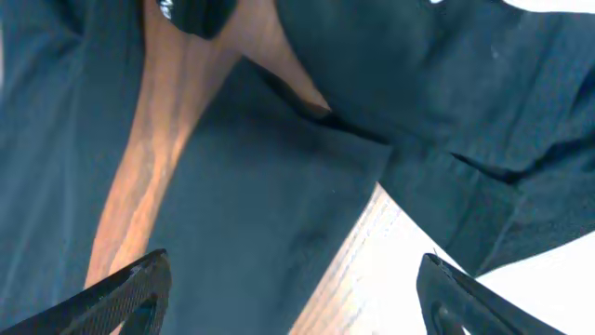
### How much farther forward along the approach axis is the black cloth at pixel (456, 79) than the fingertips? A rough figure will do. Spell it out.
nine centimetres

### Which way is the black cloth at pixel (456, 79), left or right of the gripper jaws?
right

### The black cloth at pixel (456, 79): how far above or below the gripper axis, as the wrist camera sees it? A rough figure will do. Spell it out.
five centimetres up

